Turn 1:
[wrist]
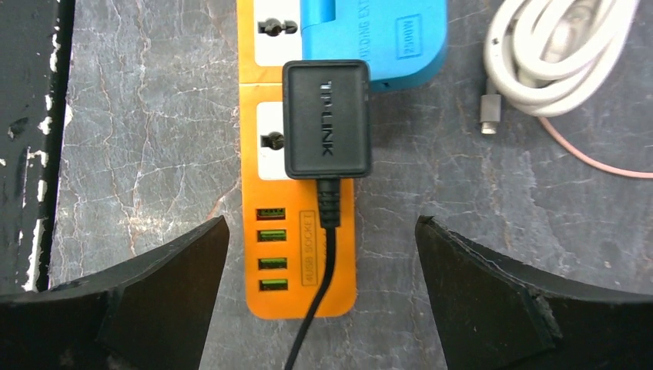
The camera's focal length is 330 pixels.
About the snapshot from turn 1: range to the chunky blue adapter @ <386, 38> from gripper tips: 0.079 m
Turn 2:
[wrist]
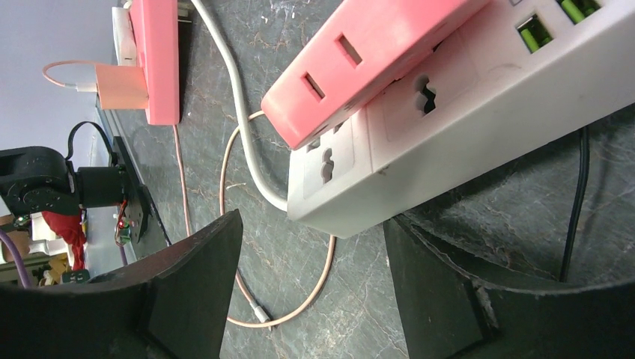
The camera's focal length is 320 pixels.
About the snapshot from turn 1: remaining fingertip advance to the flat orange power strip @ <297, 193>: 0.007 m
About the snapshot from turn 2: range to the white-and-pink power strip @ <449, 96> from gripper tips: 0.081 m
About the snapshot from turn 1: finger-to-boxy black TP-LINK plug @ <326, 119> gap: 0.064 m
